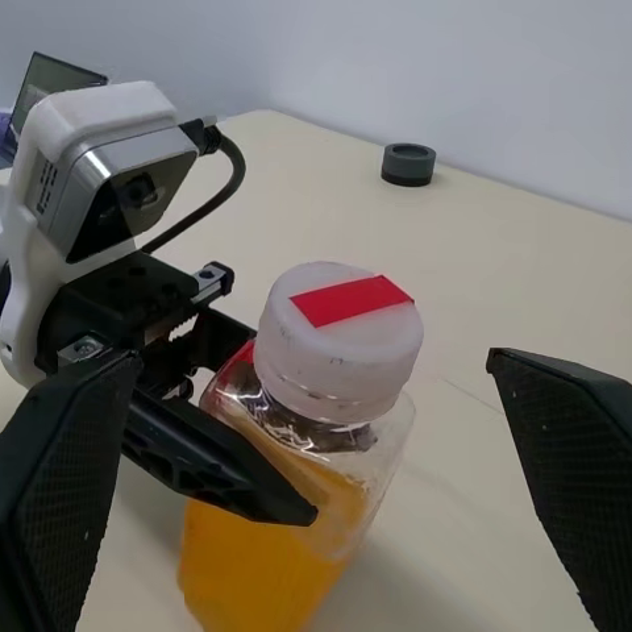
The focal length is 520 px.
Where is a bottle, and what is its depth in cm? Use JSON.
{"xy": [311, 391], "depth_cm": 12.3}
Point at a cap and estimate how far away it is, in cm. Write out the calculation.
Location: (340, 369)
Endpoints: (263, 316), (411, 370)
Size in pixels = √((411 - 263)² + (370 - 316)²) = 158 px
Physical size ≈ 3.8 cm
Distance = focal length × physical size / size in pixels = 520 × 3.8 / 158 = 12.5 cm
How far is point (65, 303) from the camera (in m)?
0.179
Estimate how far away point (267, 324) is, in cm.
12.9
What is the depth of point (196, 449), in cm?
13.2
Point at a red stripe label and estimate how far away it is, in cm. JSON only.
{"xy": [335, 303], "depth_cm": 12.7}
